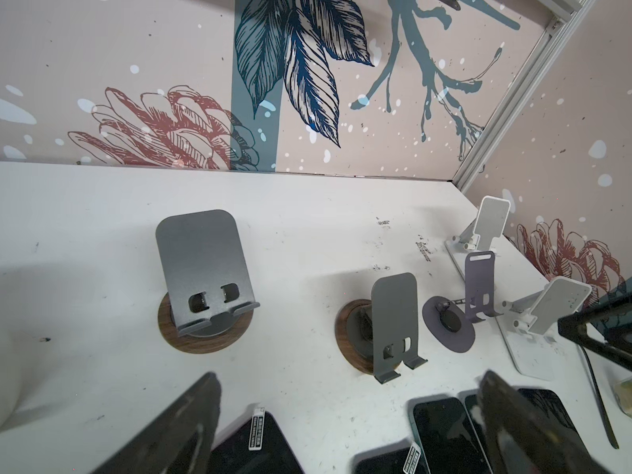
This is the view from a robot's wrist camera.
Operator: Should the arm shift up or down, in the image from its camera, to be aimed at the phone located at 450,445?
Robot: down
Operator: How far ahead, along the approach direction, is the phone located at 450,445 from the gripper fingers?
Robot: about 9.0 centimeters
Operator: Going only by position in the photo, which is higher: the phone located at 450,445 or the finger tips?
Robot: the finger tips
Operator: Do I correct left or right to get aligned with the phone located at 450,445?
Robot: right
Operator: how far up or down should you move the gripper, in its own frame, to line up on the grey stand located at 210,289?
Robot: down 7.1 centimeters
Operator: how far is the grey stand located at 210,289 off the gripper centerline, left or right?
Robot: left 12.6 centimeters
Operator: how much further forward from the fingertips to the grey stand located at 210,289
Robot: about 14.1 centimeters
